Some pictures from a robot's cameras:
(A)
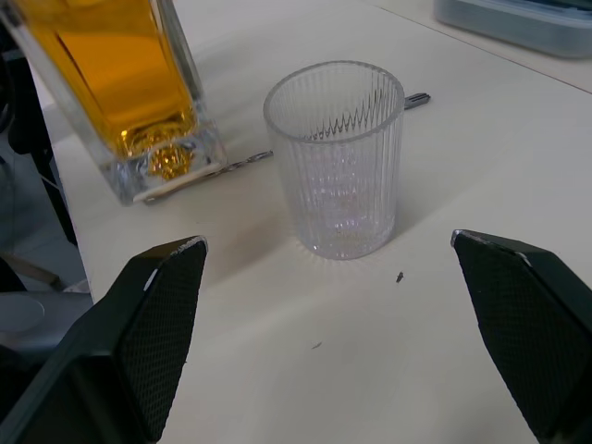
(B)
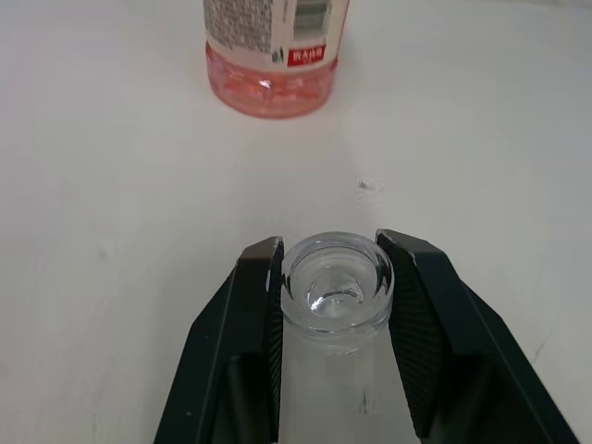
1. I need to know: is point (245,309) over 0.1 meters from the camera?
Nope.
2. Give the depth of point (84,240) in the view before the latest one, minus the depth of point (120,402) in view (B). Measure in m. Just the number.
0.174
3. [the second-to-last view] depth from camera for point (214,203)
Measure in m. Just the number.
0.271
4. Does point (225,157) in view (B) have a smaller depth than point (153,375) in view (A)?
Nope.
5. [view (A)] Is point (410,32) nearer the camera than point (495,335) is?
Nope.
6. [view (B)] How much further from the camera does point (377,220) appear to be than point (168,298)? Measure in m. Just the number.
0.027
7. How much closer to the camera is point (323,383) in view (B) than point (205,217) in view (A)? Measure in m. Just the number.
0.172
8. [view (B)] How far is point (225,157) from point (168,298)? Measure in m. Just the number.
0.063
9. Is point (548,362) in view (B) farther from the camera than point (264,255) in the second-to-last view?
Nope.
